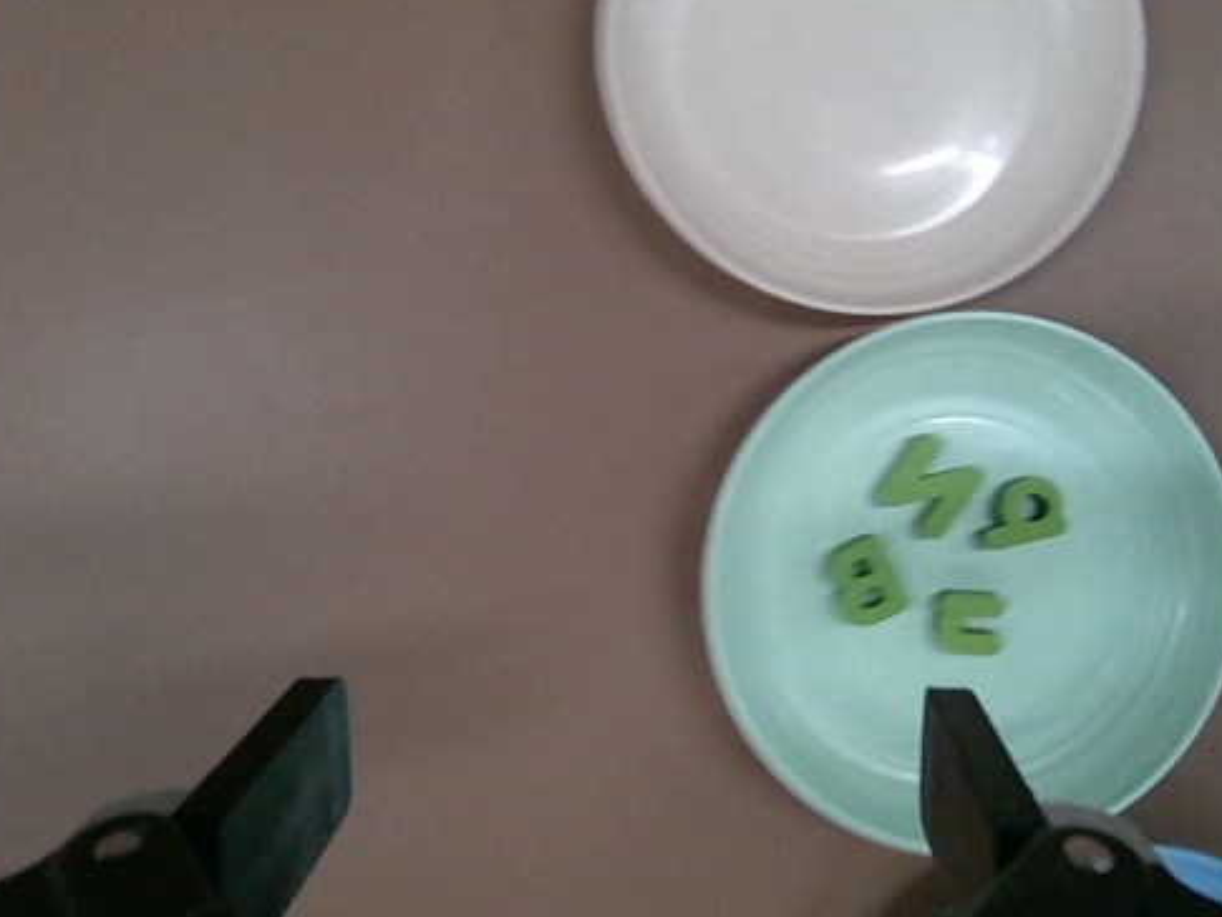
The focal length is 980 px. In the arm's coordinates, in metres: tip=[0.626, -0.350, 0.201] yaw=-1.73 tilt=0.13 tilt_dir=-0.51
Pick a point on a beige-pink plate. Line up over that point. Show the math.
Beige-pink plate: at (870, 41)
Going straight down, the gripper lands at: (648, 544)
Error right in the image ≈ 0.087 m
Error up in the image ≈ 0.191 m
Image right, in the arm's axes = (cos(yaw), sin(yaw)) = (cos(-1.73), sin(-1.73)) = (-0.159, -0.987)
Image up, in the arm's axes = (-sin(yaw), cos(yaw)) = (0.987, -0.159)
Move = error right · image right + error up · image up = 0.087 · (-0.159, -0.987) + 0.191 · (0.987, -0.159) = (0.175, -0.116) m
Goal = tip + move = (0.626, -0.350) + (0.175, -0.116) = (0.801, -0.466) m
Distance to move = √(0.175² + (-0.116)²) = 0.210 m
Lined up before moving (within 0.02 m)? 0.210 ≥ 0.02, so no
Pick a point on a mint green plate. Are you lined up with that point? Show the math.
Mint green plate: at (1094, 631)
Going straight down, the gripper lands at: (648, 544)
Error right in the image ≈ 0.170 m
Error up in the image ≈ -0.036 m
Image right, in the arm's axes = (cos(yaw), sin(yaw)) = (cos(-1.73), sin(-1.73)) = (-0.159, -0.987)
Image up, in the arm's axes = (-sin(yaw), cos(yaw)) = (0.987, -0.159)
Move = error right · image right + error up · image up = 0.170 · (-0.159, -0.987) + (-0.036) · (0.987, -0.159) = (-0.063, -0.162) m
Goal = tip + move = (0.626, -0.350) + (-0.063, -0.162) = (0.563, -0.512) m
Distance to move = √((-0.063)² + (-0.162)²) = 0.174 m
Lined up (within 0.02 m)? 0.174 ≥ 0.02, so no
